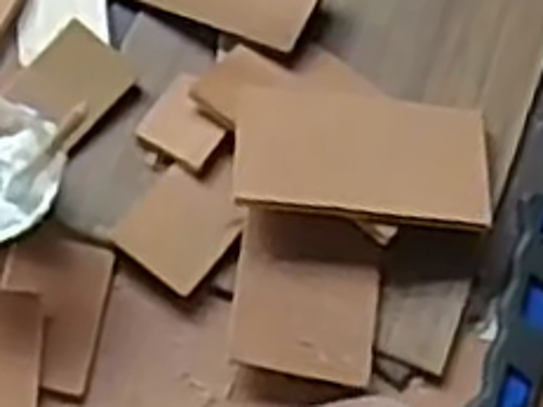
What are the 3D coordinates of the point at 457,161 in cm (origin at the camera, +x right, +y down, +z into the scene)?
(8.0, -1.9, 63.2)

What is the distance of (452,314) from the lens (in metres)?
0.637

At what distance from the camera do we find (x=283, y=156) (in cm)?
62.3

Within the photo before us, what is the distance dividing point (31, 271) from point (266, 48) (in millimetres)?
145

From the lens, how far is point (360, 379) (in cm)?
61.6

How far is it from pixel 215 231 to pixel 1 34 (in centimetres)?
13.9

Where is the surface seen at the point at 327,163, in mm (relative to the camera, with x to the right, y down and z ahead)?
(24, -17, 624)

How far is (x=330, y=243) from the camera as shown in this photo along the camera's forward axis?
62.3 cm

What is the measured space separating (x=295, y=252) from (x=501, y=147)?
11.1 cm

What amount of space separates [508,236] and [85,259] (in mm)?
187

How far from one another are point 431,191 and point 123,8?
0.171m

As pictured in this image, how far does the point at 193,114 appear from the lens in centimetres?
64.2

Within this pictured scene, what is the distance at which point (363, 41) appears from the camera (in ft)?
2.211

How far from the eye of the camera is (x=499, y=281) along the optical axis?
0.640m

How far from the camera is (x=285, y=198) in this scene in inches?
24.19

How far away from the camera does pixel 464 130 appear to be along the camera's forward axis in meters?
0.641

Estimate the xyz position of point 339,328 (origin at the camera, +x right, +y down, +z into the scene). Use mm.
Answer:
(29, 53, 620)

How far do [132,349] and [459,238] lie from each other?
0.153 meters
